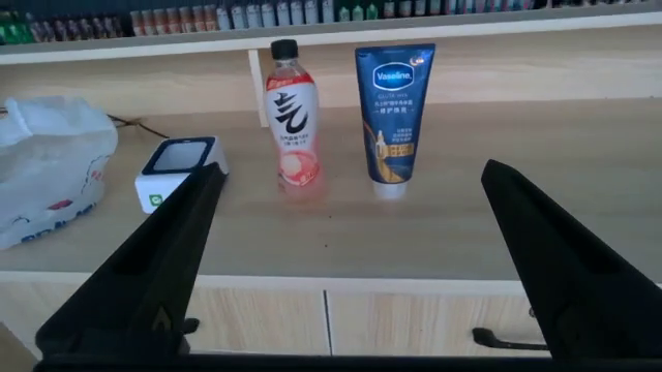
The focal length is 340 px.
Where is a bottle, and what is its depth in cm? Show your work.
Position in the image: (293, 122)
Edges: (289, 39), (293, 184)
Apparent size = √((293 - 289)² + (184 - 39)²) = 145 px
Actual size ≈ 16.7 cm
Distance = focal length × actual size / apparent size = 340 × 16.7 / 145 = 39.2 cm
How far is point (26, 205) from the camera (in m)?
0.42
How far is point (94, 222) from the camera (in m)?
0.46
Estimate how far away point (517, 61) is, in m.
0.66
